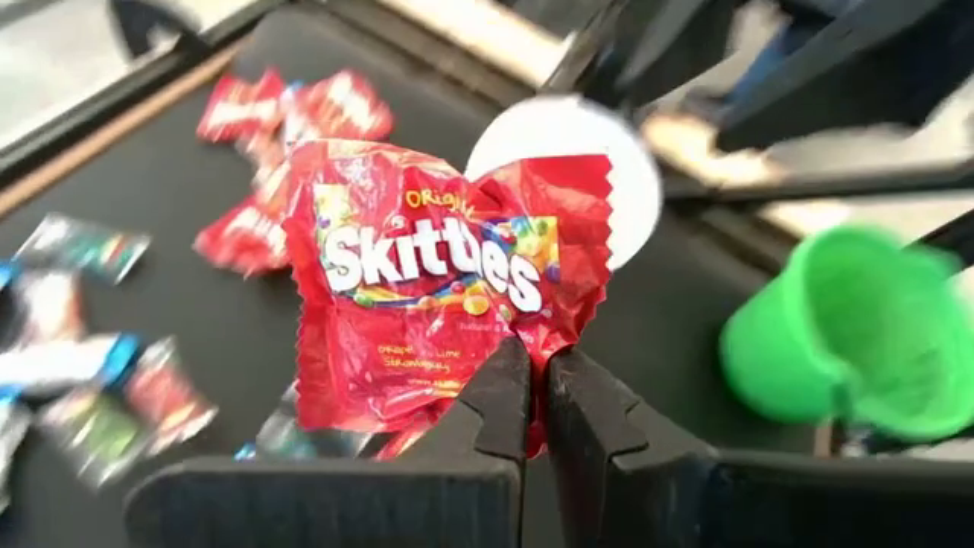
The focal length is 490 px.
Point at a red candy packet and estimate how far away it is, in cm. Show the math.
Position in the image: (442, 261)
Edges: (299, 286), (603, 286)
Size in pixels = 603 − 299 = 304 px
Actual size ≈ 6.9 cm
Depth = focal length × actual size / size in pixels = 490 × 6.9 / 304 = 11.1 cm
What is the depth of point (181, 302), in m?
0.378
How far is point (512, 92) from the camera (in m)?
0.583
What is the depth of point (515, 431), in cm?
6.5
